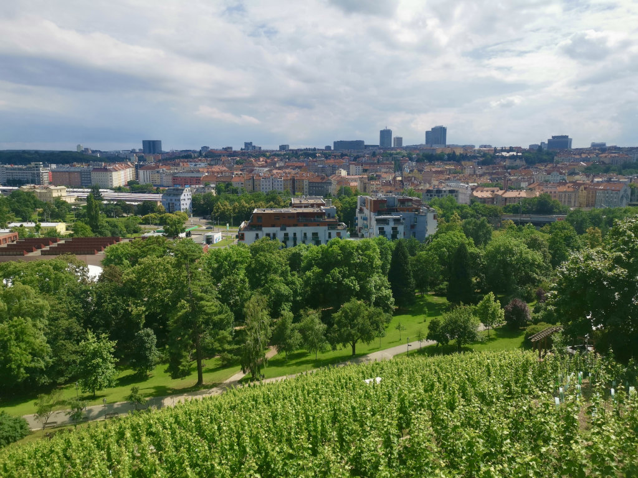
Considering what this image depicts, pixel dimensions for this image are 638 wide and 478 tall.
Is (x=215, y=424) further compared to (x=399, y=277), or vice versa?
(x=399, y=277)

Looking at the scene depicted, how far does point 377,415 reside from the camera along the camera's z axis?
14.9m

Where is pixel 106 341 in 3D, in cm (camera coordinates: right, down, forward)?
(-1342, 647, 2759)

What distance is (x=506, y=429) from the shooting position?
12320mm

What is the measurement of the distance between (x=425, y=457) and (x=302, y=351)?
2213cm

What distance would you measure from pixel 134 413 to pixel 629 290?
23.9 meters

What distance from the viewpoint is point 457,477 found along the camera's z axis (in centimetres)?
1048

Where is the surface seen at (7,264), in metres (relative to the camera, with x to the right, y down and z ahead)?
(-25.86, 2.09, 36.28)

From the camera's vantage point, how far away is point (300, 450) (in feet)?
45.2

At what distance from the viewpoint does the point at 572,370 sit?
2006cm

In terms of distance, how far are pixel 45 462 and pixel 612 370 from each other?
22482 mm

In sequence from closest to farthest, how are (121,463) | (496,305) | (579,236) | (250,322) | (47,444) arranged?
(121,463)
(47,444)
(250,322)
(496,305)
(579,236)

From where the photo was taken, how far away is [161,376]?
30.3 m

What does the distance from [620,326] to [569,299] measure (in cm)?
230

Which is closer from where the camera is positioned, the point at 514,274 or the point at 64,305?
the point at 64,305

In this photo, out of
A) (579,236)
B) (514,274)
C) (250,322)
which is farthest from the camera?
(579,236)

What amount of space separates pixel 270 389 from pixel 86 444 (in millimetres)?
7870

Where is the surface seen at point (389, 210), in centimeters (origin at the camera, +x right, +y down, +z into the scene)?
(1061, -435, 6562)

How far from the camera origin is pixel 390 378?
2034 cm

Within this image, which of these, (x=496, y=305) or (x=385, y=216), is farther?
(x=385, y=216)

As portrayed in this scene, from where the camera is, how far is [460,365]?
20703mm

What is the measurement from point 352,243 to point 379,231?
25371 millimetres

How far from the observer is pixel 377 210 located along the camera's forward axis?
6581 centimetres
